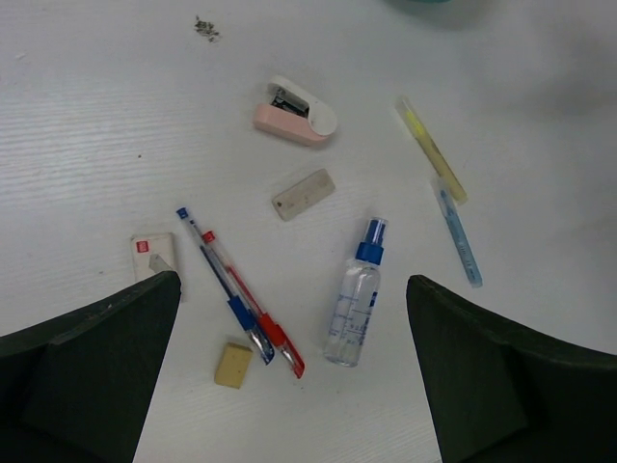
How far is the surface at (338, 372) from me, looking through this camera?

approx. 0.346 m

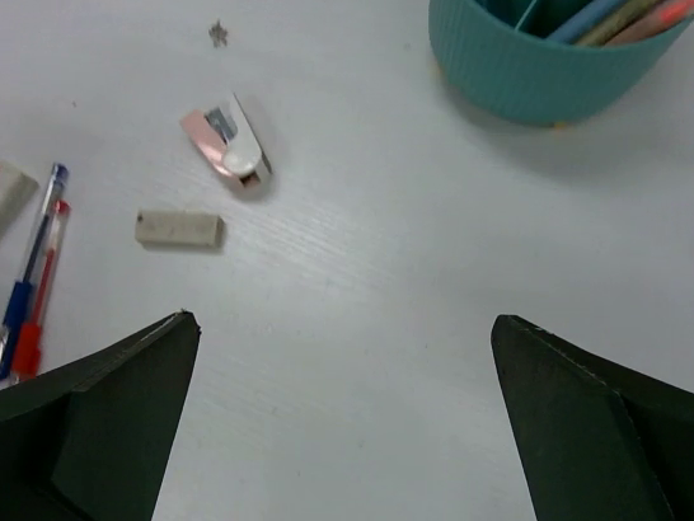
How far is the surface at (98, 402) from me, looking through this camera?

approx. 0.092 m

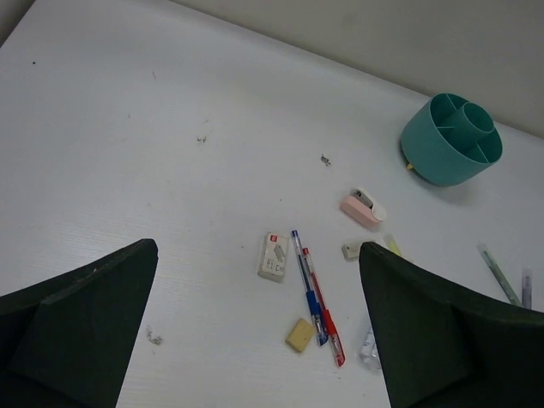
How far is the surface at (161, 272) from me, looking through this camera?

approx. 0.381 m

